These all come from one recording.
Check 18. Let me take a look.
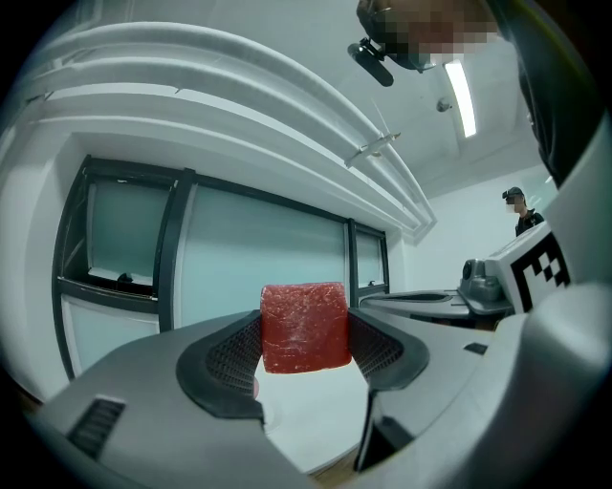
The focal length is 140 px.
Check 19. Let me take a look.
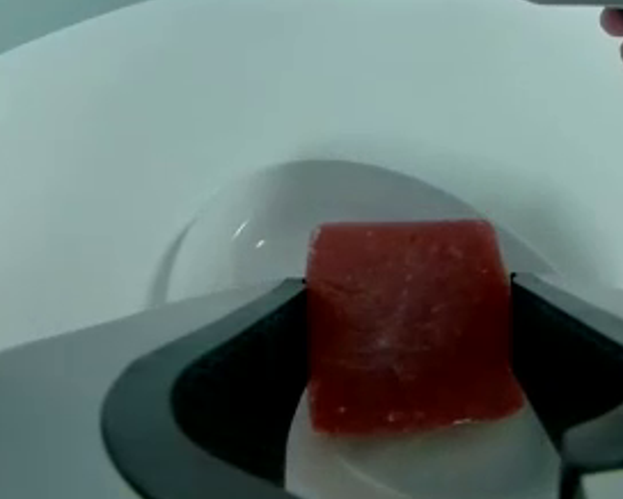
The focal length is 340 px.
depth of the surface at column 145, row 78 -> Looking through the camera, the surface at column 145, row 78 is about 23 centimetres away.
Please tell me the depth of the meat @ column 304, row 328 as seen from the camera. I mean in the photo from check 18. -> The meat @ column 304, row 328 is at a depth of 8 centimetres.
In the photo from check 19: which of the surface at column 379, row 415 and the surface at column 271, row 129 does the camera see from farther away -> Ranking the surface at column 379, row 415 and the surface at column 271, row 129 by depth, the farther comes out as the surface at column 271, row 129.
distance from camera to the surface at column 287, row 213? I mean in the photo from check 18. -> The picture puts the surface at column 287, row 213 at a depth of 115 centimetres.
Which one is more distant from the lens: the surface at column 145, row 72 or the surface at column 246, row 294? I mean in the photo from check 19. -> For the surface at column 145, row 72 versus the surface at column 246, row 294, the deeper object is the surface at column 145, row 72.
